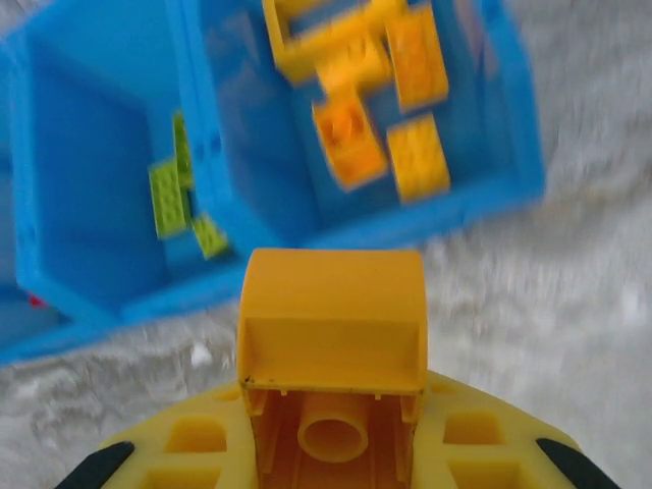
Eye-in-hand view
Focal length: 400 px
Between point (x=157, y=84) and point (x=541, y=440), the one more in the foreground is point (x=541, y=440).
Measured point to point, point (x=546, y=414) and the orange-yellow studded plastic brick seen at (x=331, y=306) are 22.3 cm apart.
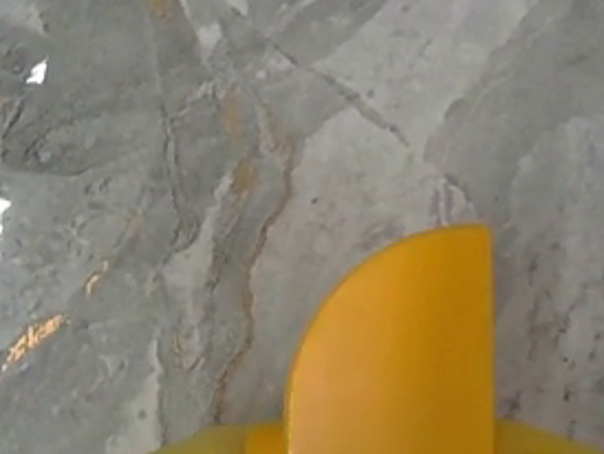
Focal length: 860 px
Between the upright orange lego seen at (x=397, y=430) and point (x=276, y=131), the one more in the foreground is the upright orange lego seen at (x=397, y=430).
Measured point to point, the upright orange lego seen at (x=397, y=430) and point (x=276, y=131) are 4.8 cm apart.
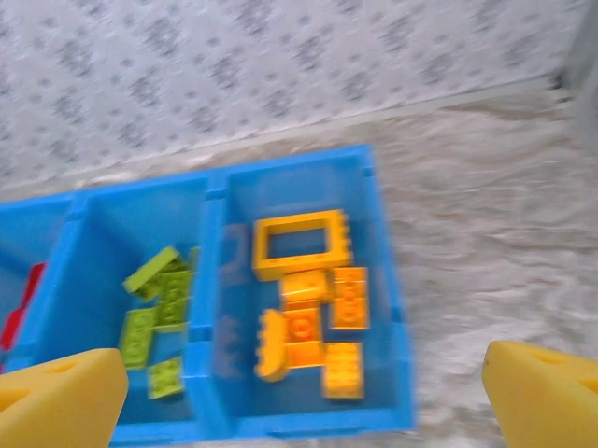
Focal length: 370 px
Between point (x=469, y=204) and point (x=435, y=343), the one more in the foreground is point (x=435, y=343).
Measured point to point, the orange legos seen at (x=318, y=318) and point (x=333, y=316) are 1.9 cm apart.
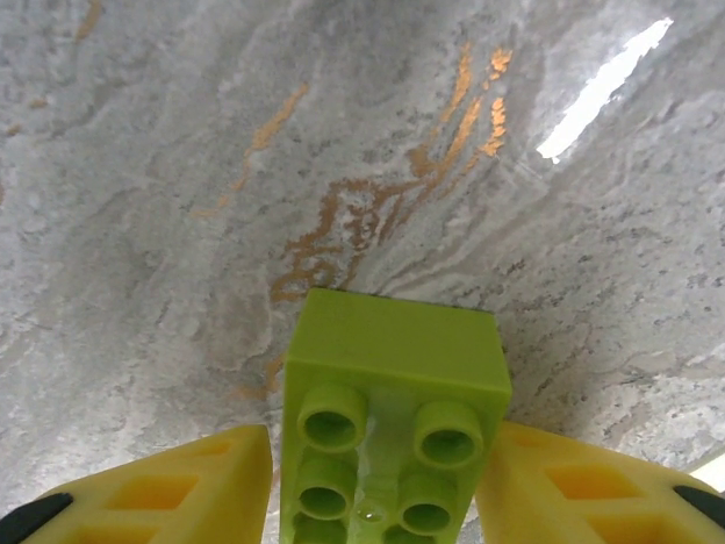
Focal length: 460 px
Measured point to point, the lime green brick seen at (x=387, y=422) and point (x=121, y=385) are 6.1 cm apart.
